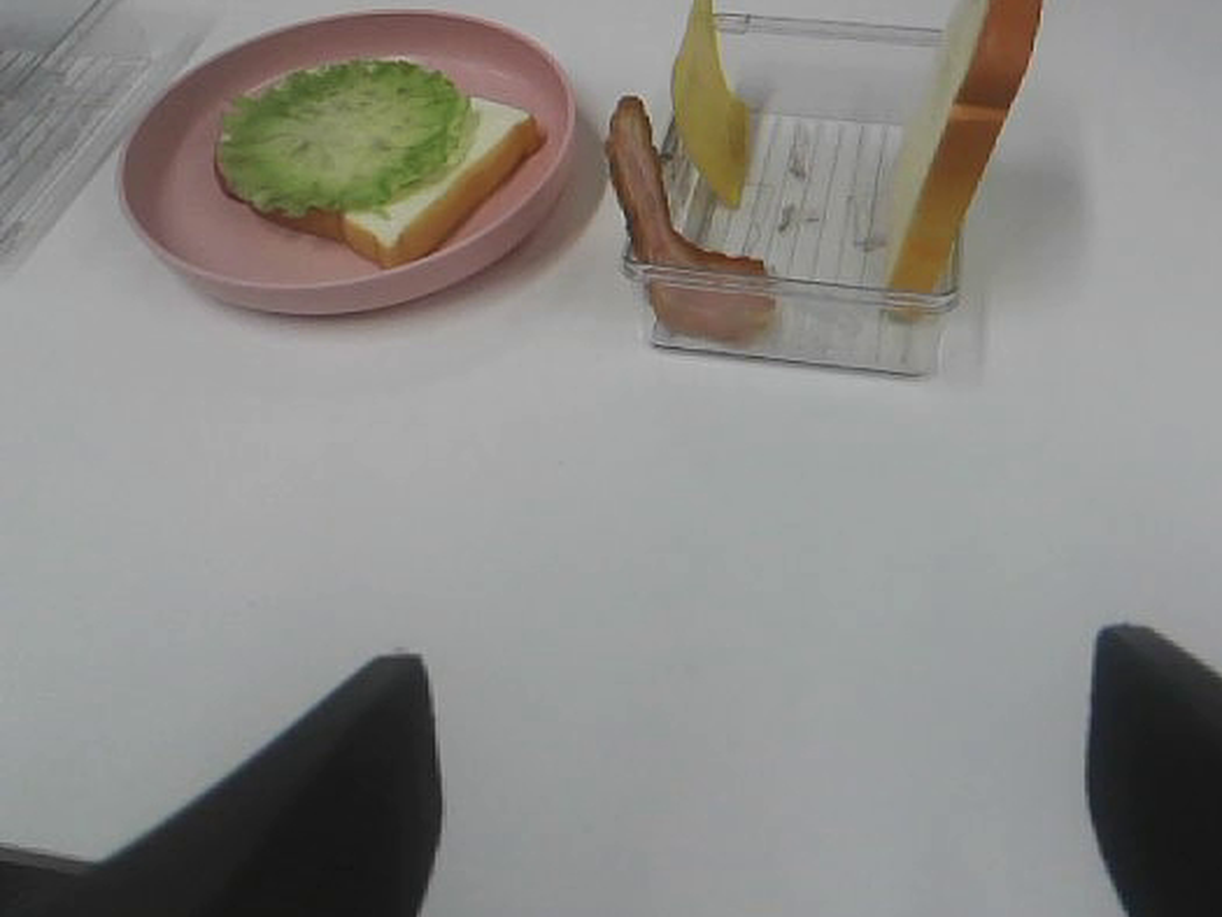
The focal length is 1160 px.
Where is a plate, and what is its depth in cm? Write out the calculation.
Pixel: (257, 264)
Edges: (123, 195), (574, 131)
Apparent span = √((574 - 123)² + (195 - 131)²) = 456 px
Physical span ≈ 19.8 cm
Depth = focal length × physical span / apparent span = 1160 × 19.8 / 456 = 50.4 cm
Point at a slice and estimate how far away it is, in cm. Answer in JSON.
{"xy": [955, 129], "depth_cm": 42.5}
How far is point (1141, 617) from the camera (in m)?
0.403
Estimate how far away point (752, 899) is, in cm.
34.4
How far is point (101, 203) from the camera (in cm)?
55.2
